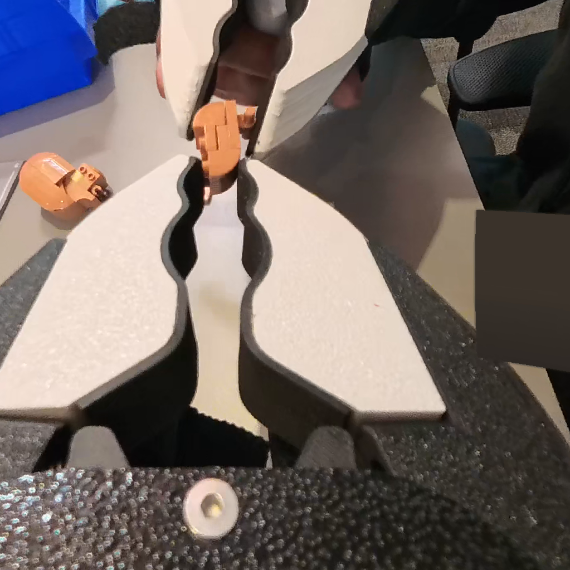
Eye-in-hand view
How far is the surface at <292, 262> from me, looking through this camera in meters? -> Depth: 0.090 m.
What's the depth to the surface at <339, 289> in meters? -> Close to 0.086 m.
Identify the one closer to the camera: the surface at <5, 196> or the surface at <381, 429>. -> The surface at <381, 429>, it seems.
